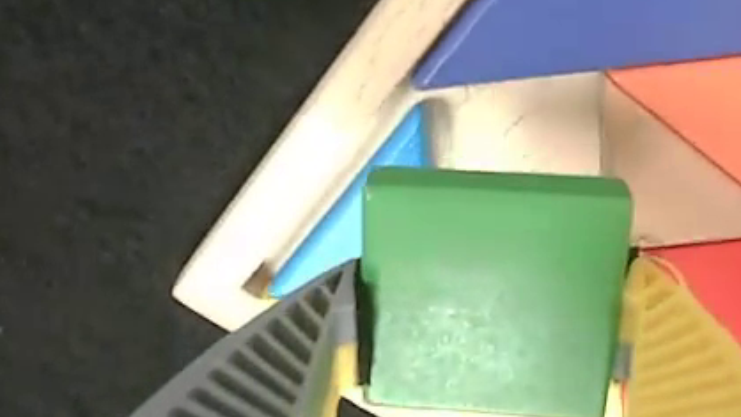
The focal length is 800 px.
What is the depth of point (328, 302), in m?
0.12
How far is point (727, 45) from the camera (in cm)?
13.2
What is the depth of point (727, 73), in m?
0.13
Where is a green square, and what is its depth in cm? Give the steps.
Position in the image: (491, 268)
Edges: (368, 286), (619, 300)
Size in the image = √((619 - 368)² + (300 - 286)²) = 251 px
Physical size ≈ 3.6 cm
Distance = focal length · physical size / size in the image = 800 · 3.6 / 251 = 11.5 cm
